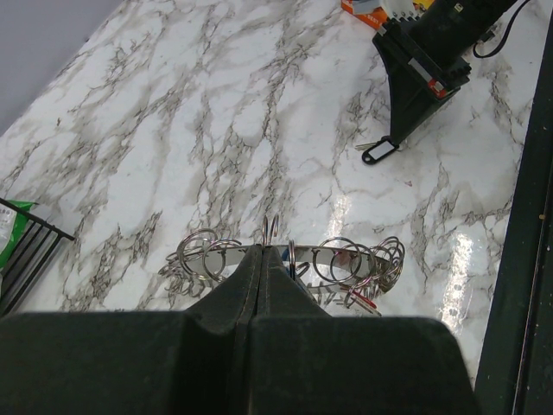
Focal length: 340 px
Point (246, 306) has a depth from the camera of 83 millimeters.
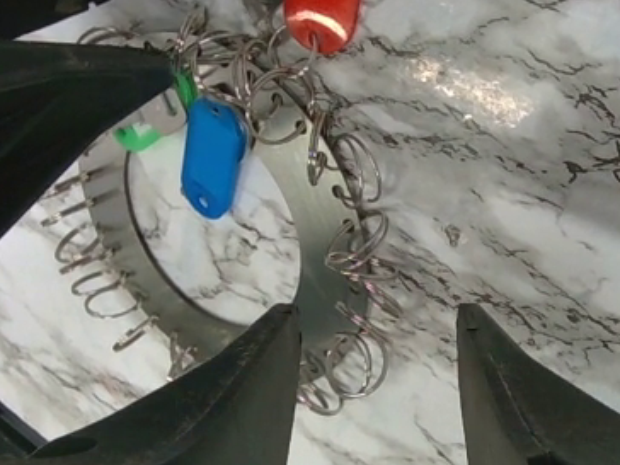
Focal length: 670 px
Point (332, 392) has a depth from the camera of 255 millimeters.
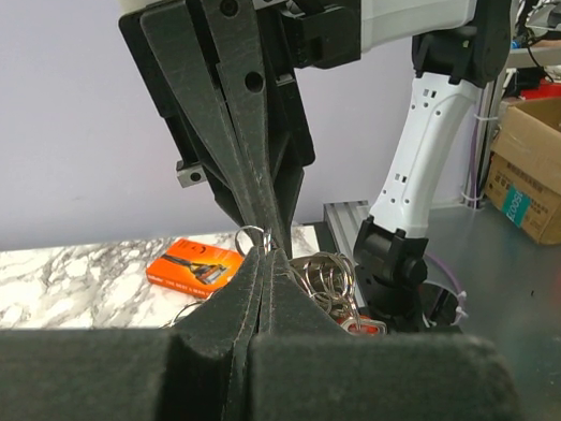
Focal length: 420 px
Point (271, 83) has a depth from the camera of 205 millimeters.
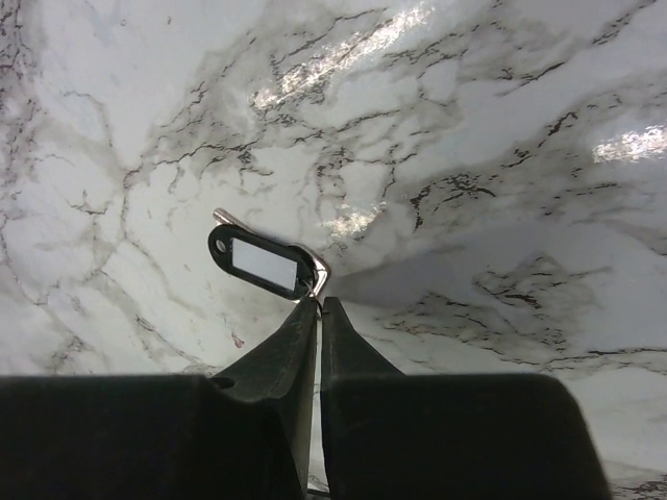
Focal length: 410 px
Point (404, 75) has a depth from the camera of 109 millimeters.
